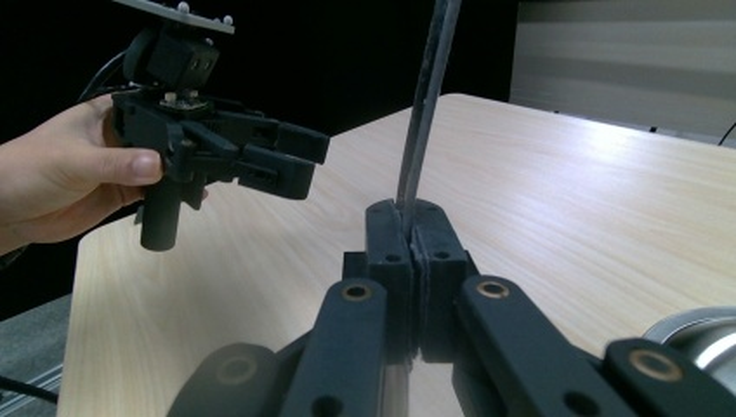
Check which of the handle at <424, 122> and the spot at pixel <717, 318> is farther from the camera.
the spot at pixel <717, 318>
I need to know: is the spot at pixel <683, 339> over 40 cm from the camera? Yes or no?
no
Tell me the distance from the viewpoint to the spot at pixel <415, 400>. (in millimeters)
~211 mm
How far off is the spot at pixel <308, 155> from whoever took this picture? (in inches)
~11.6 in
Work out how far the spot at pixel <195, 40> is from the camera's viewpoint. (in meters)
~0.231 m
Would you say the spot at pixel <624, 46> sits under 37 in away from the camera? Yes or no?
no
